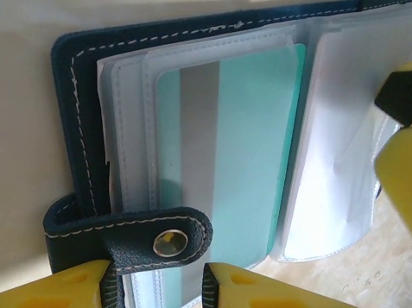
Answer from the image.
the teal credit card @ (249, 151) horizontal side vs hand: right
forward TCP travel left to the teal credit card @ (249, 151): 2.7 cm
